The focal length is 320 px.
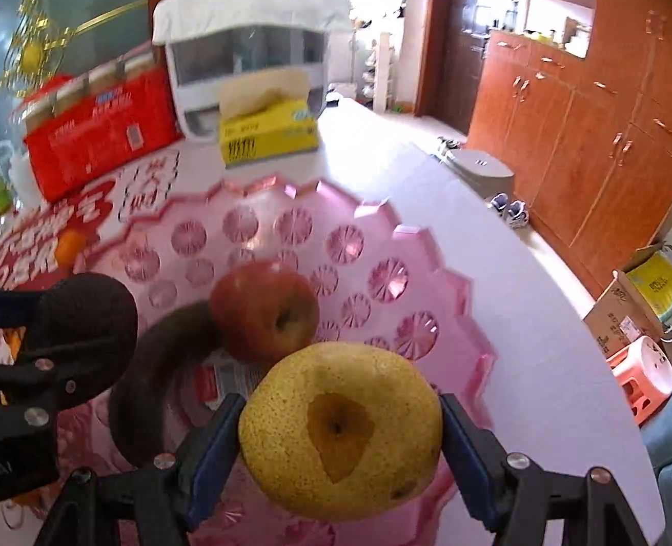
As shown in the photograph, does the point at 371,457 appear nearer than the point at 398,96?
Yes

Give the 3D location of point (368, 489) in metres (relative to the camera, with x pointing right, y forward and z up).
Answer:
(0.009, 0.075, -0.062)

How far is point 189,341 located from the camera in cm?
18.3

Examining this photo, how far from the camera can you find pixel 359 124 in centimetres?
51.5

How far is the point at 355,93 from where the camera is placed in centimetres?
285.6

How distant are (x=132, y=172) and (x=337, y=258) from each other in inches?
16.86

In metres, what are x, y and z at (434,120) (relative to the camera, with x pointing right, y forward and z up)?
(0.961, 2.774, 1.550)

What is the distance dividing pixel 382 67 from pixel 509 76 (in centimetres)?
150.5

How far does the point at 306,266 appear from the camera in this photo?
22.9 centimetres

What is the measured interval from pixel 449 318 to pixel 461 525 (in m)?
0.125

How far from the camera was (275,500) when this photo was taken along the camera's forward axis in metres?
0.077

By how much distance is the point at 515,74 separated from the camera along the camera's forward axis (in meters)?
1.315

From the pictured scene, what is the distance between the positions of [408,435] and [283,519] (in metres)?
0.083

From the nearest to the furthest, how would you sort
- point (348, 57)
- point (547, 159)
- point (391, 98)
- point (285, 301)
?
point (285, 301) < point (547, 159) < point (348, 57) < point (391, 98)

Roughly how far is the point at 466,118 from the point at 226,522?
3.043 m

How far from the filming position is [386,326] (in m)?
0.185

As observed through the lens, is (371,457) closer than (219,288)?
Yes

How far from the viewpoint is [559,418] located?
0.169 meters

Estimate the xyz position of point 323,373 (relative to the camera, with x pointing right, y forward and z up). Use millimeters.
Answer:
(-4, 94, -31)

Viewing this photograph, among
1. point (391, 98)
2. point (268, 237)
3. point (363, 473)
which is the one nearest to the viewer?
point (363, 473)

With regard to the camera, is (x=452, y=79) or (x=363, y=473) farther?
(x=452, y=79)

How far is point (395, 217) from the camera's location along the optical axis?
204 mm

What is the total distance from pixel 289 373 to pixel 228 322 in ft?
0.274
